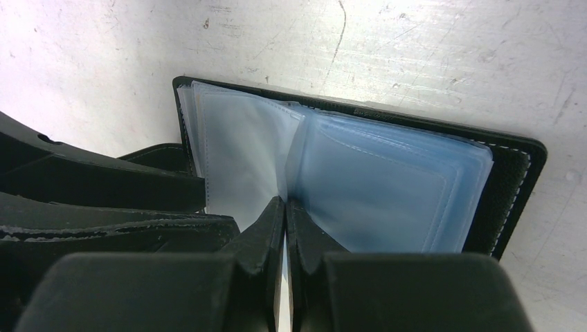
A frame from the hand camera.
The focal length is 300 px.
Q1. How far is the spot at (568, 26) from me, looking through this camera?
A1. 2.9 inches.

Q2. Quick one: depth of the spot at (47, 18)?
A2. 8.1 inches.

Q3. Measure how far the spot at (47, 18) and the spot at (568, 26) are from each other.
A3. 11.1 inches.

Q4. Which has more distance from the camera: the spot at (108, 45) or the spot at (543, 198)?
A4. The spot at (108, 45).

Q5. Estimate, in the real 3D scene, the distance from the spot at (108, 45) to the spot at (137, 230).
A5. 5.3 inches.

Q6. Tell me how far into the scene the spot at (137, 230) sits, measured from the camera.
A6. 4.3 inches.

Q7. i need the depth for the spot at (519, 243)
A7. 4.0 inches.

